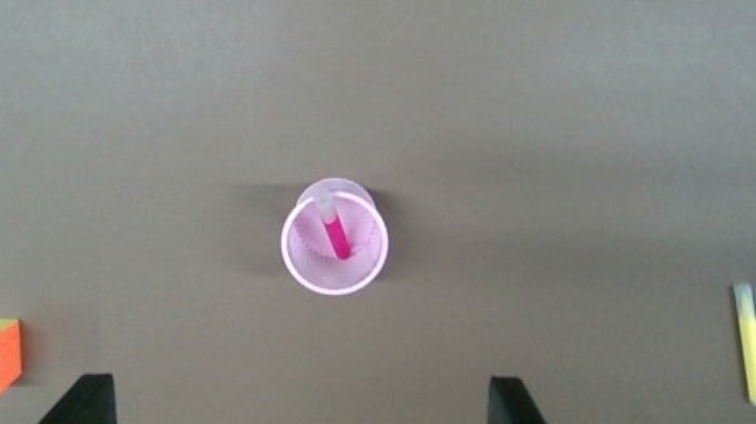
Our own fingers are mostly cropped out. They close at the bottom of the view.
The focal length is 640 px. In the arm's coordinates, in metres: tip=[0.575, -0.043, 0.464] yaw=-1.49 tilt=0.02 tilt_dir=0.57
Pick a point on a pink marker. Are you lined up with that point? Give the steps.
Pink marker: at (324, 198)
Spot straight below the gripper: (335, 218)
Gap right in the image ≈ -0.008 m
Gap up in the image ≈ 0.019 m
Image right, in the arm's axes = (cos(yaw), sin(yaw)) = (cos(-1.49), sin(-1.49)) = (0.081, -0.997)
Image up, in the arm's axes = (-sin(yaw), cos(yaw)) = (0.997, 0.081)
Move = gap right × image right + gap up × image up = -0.008 × (0.081, -0.997) + 0.019 × (0.997, 0.081) = (0.018, 0.010) m
New position = tip + move = (0.575, -0.043) + (0.018, 0.010) = (0.593, -0.033) m
Distance to move = √(0.018² + 0.010²) = 0.021 m
Lined up (within 0.02 m)? 0.021 ≥ 0.02, so no
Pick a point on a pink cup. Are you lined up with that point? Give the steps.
Pink cup: at (310, 259)
Spot straight below the gripper: (335, 218)
Gap right in the image ≈ -0.026 m
Gap up in the image ≈ -0.045 m
Image right, in the arm's axes = (cos(yaw), sin(yaw)) = (cos(-1.49), sin(-1.49)) = (0.081, -0.997)
Image up, in the arm's axes = (-sin(yaw), cos(yaw)) = (0.997, 0.081)
Move = gap right × image right + gap up × image up = -0.026 × (0.081, -0.997) + (-0.045) × (0.997, 0.081) = (-0.047, 0.022) m
New position = tip + move = (0.575, -0.043) + (-0.047, 0.022) = (0.528, -0.021) m
Distance to move = √((-0.047)² + 0.022²) = 0.052 m
Lined up (within 0.02 m)? 0.052 ≥ 0.02, so no
